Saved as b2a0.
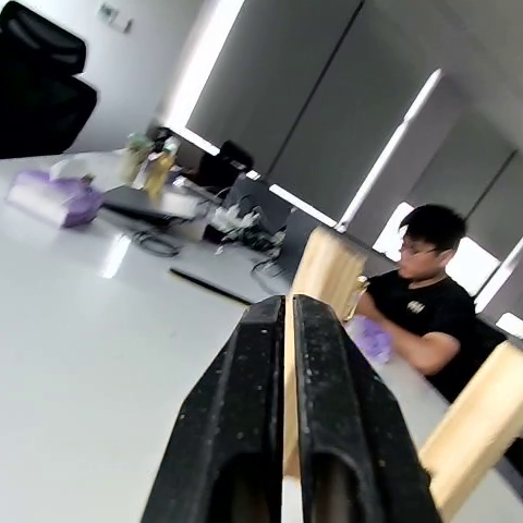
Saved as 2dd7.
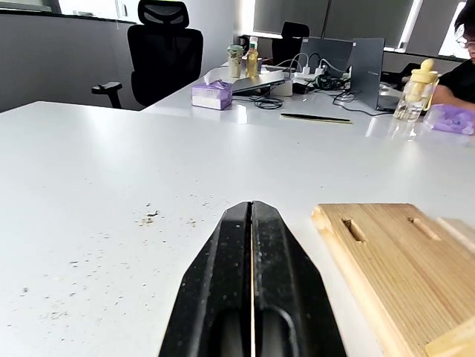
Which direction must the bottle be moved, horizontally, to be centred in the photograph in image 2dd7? left
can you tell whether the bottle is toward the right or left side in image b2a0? left
